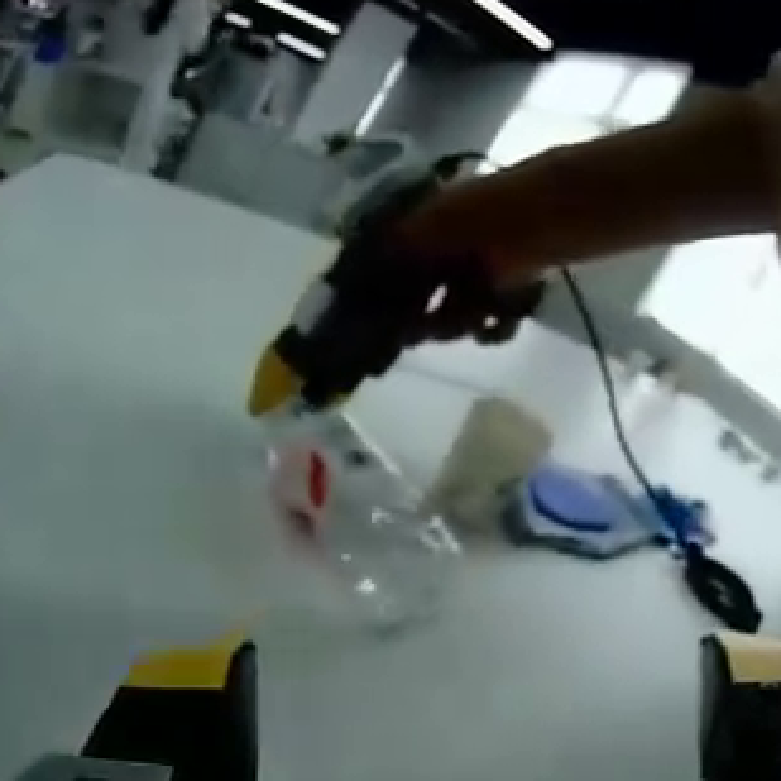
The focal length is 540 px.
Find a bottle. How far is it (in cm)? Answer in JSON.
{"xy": [347, 504], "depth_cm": 27.7}
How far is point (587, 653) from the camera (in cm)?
32.6
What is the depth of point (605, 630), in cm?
35.7
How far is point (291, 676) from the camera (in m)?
0.21
